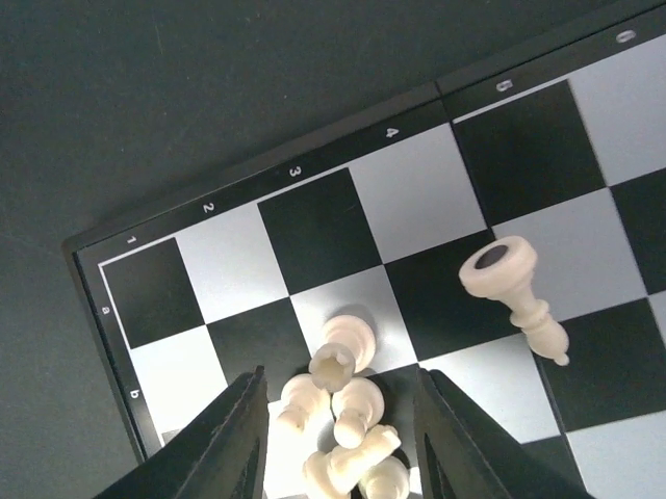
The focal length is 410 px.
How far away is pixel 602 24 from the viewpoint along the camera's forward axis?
0.351ft

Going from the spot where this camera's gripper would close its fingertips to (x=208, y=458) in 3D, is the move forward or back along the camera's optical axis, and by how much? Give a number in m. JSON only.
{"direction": "back", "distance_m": 0.038}

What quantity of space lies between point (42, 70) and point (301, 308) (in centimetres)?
14.3

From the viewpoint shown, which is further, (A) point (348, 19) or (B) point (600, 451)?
(A) point (348, 19)

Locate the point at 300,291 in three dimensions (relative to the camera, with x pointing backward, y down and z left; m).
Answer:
(-0.129, 0.013, 0.009)

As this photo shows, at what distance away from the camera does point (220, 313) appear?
135 millimetres

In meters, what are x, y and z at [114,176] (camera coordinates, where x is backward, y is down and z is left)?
(-0.158, -0.029, 0.083)

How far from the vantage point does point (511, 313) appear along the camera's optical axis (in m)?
0.116

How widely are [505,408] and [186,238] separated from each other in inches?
4.42

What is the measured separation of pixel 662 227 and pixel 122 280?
16.6 centimetres

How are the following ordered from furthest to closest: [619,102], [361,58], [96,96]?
[96,96]
[361,58]
[619,102]

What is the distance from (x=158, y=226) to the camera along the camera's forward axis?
138mm

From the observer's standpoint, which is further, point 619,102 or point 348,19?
point 348,19

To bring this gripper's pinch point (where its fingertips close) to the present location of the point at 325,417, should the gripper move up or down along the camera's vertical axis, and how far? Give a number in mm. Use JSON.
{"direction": "down", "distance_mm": 20}

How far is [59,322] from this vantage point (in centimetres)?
16.8

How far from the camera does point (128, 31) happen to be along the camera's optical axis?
152mm

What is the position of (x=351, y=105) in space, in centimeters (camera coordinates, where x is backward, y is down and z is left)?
(-13.6, -4.9, -0.8)

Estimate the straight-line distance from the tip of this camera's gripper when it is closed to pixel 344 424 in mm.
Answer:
16

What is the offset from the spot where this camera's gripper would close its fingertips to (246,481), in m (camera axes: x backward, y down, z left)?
(0.016, 0.012, 0.019)

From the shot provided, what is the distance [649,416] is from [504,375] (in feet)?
0.127

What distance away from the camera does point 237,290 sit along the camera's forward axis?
13.3cm

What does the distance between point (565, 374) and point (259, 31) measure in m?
0.147

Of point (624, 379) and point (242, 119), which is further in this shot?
point (242, 119)

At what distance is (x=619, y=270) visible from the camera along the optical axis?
10.9cm

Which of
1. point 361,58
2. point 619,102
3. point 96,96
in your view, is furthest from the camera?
point 96,96

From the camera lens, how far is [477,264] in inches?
4.27

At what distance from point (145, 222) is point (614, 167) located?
0.144m
